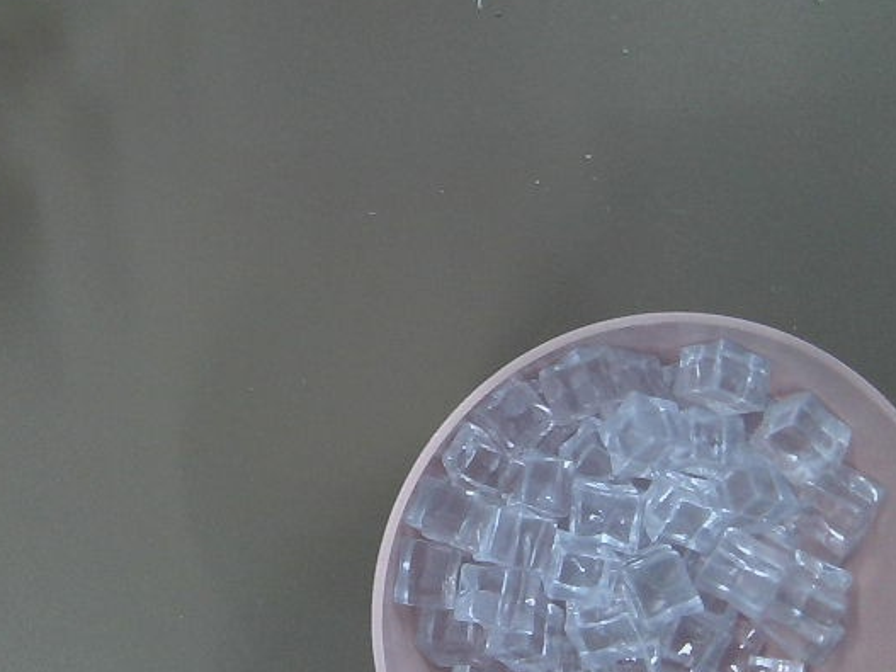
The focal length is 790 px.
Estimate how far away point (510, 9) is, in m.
0.350
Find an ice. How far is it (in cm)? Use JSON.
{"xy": [723, 376], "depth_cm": 27.7}
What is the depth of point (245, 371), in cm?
35.0
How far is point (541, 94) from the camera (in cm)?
35.1
